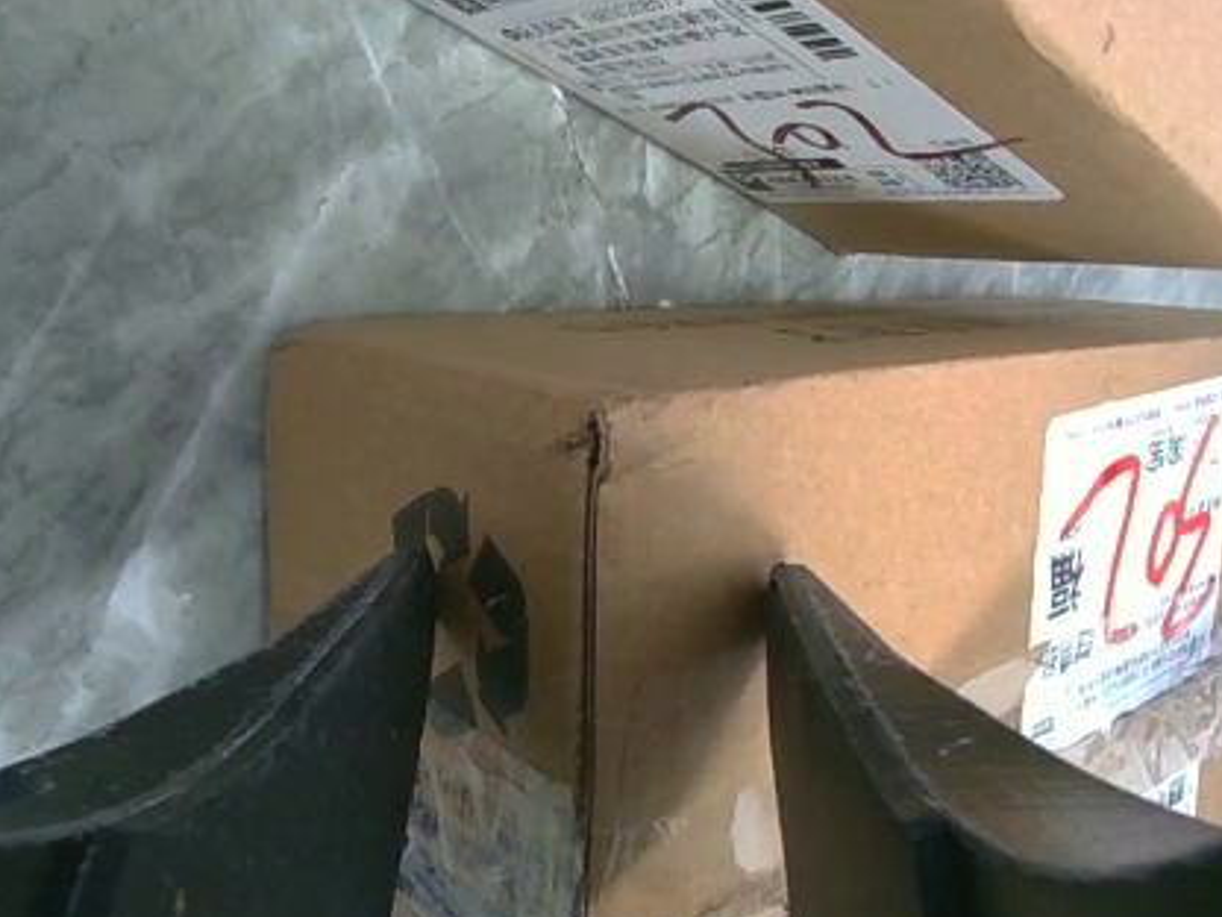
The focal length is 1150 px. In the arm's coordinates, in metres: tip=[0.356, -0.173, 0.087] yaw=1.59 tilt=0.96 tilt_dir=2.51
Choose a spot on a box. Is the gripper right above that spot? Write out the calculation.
Box: at (603, 471)
Going straight down, the gripper lands at: (596, 584)
Error right in the image ≈ -0.012 m
Error up in the image ≈ 0.019 m
Image right, in the arm's axes = (cos(yaw), sin(yaw)) = (cos(1.59), sin(1.59)) = (-0.019, 1.000)
Image up, in the arm's axes = (-sin(yaw), cos(yaw)) = (-1.000, -0.019)
Move = error right × image right + error up × image up = -0.012 × (-0.019, 1.000) + 0.019 × (-1.000, -0.019) = (-0.019, -0.012) m
Target = tip + move = (0.356, -0.173) + (-0.019, -0.012) = (0.337, -0.185) m
Length of the move = √((-0.019)² + (-0.012)²) = 0.022 m
Lined up (within 0.02 m)? 0.022 ≥ 0.02, so no
